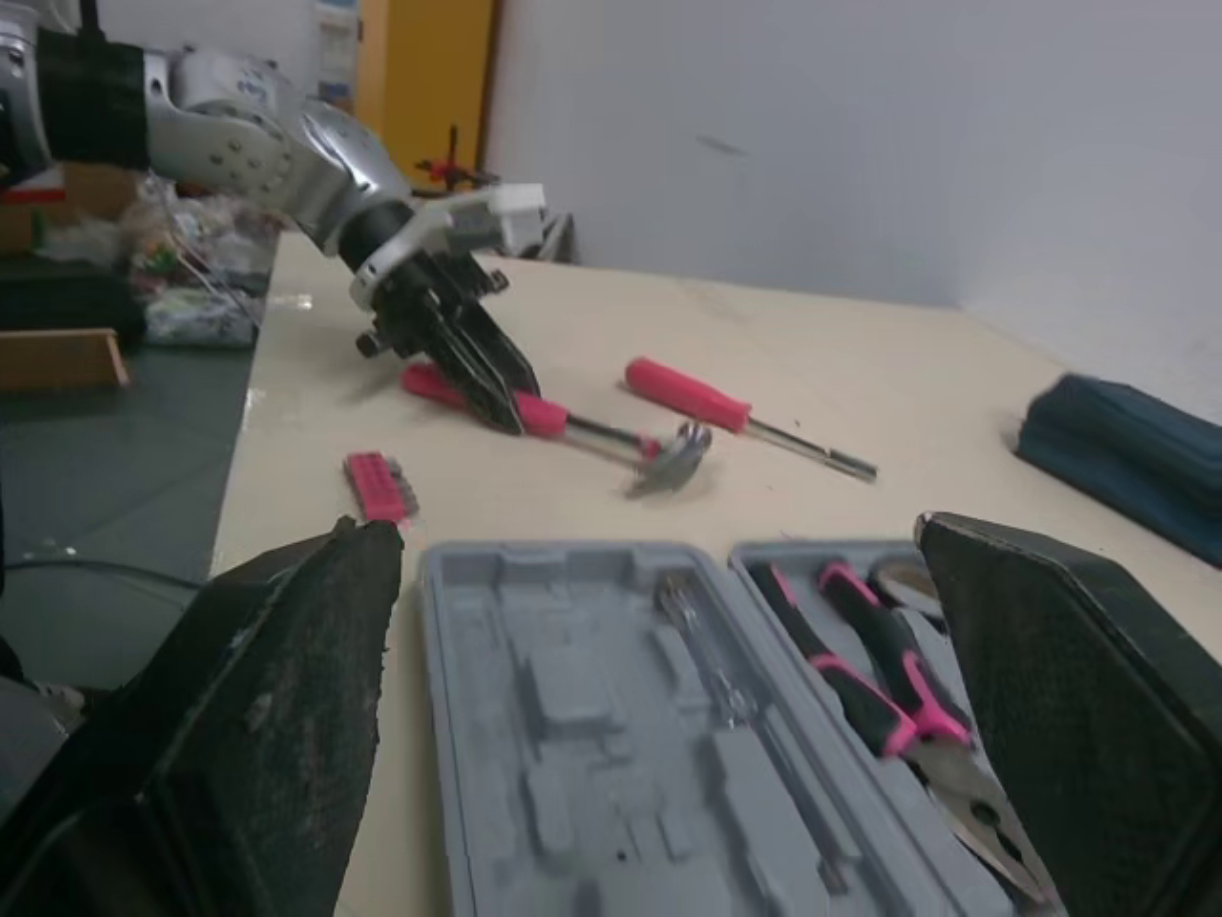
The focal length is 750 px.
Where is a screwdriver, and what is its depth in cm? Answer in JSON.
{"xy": [659, 383], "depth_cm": 48.8}
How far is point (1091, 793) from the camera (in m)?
0.067
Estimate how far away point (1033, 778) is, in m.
0.076
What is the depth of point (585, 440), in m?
0.425
